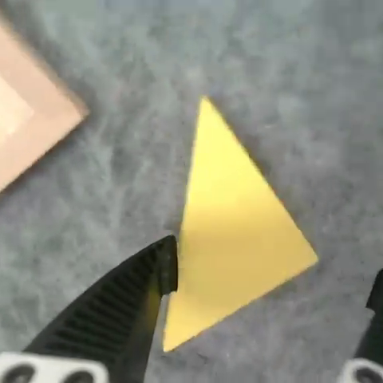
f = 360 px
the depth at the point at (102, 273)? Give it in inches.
I'd estimate 5.5 inches.

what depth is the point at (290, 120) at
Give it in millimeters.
Its depth is about 128 millimeters.

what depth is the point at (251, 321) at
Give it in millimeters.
About 158 millimeters.

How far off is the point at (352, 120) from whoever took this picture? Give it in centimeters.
Maybe 13.1 centimeters.

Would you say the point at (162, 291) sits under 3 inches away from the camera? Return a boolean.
false

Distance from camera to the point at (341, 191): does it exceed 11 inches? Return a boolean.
false

